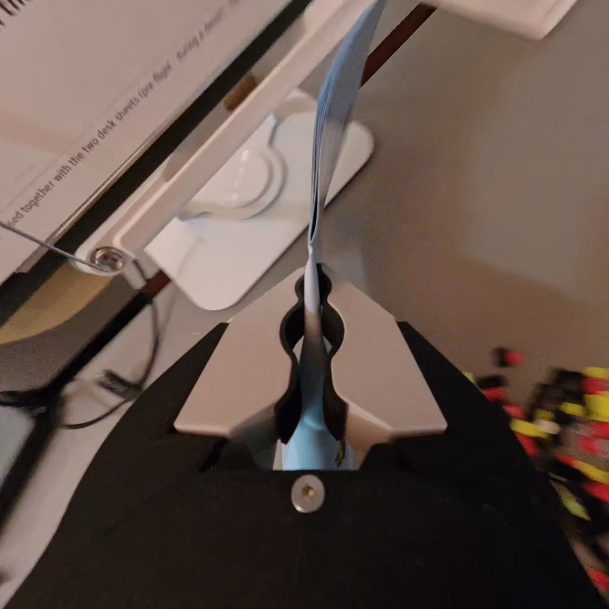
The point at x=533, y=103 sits 24 cm from the camera.
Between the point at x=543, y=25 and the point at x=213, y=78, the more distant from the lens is the point at x=543, y=25.
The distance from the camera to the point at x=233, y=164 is 28 cm.
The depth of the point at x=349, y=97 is 13 cm.
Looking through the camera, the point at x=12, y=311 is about 12 cm away.
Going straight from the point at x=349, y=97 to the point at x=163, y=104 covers 8 cm.
